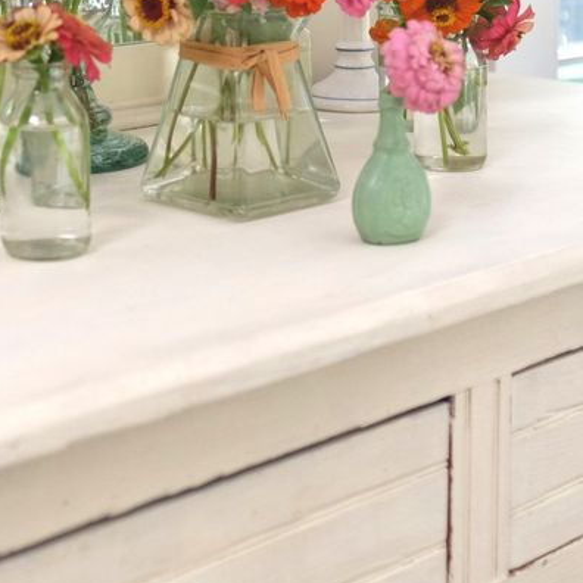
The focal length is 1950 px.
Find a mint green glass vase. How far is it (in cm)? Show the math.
Pixel: (392, 184)
Opposite edges: (390, 243), (392, 96)
Apparent size = √((392 − 390)² + (243 − 96)²) = 147 px
True size ≈ 8.0 cm
Distance = focal length × true size / apparent size = 1950 × 8.0 / 147 = 106.1 cm
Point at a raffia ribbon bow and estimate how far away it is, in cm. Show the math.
Pixel: (253, 62)
Opposite edges: (183, 43), (289, 84)
Apparent size = √((289 − 183)² + (84 − 43)²) = 114 px
True size ≈ 6.6 cm
Distance = focal length × true size / apparent size = 1950 × 6.6 / 114 = 112.9 cm
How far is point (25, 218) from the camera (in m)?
1.056
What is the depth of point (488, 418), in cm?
103.6
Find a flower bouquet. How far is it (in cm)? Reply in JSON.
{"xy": [460, 11], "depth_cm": 116.0}
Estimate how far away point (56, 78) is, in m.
1.053
